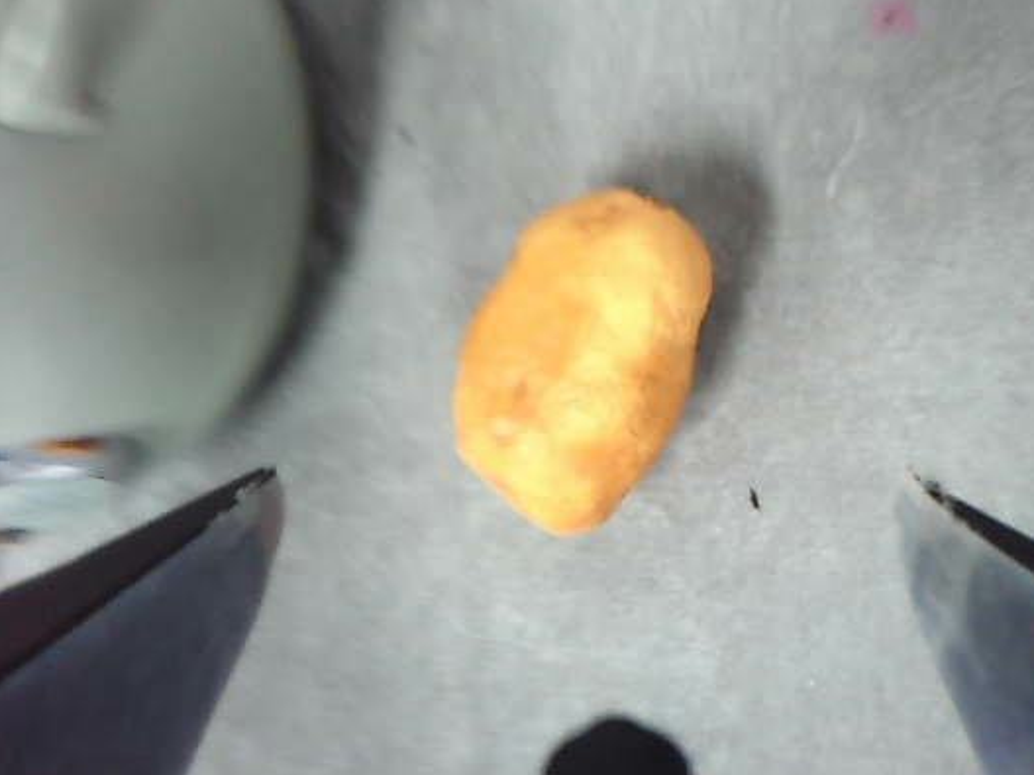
**Before the grasp: does the potato seen at (581, 358) fit within a 30 mm grip aperture?
[A] No [B] Yes**
A

**For this image, determine the depth of the potato seen at (581, 358).
[A] 100 mm [B] 462 mm [C] 215 mm**
C

